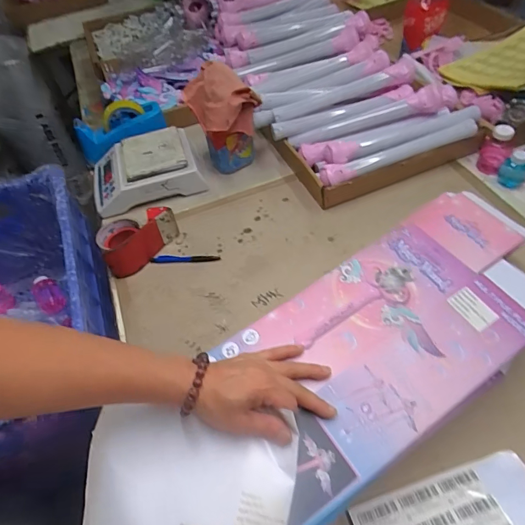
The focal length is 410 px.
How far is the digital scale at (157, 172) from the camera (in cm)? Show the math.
Edge pixels: (93, 187), (195, 160)
Physical size ≈ 22.6 cm
Apparent size = √((195 − 93)² + (187 − 160)²) = 106 px
Distance from the camera = focal length × physical size / apparent size = 410 × 22.6 / 106 = 87.4 cm
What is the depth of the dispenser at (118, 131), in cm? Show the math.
Edge pixels: (80, 146), (158, 104)
Physical size ≈ 19.8 cm
Apparent size = √((158 − 80)² + (146 − 104)²) = 89 px
Distance from the camera = focal length × physical size / apparent size = 410 × 19.8 / 89 = 91.2 cm
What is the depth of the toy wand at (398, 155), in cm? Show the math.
Edge pixels: (319, 178), (478, 128)
Physical size ≈ 31.4 cm
Apparent size = √((478 − 319)² + (178 − 128)²) = 167 px
Distance from the camera = focal length × physical size / apparent size = 410 × 31.4 / 167 = 77.1 cm
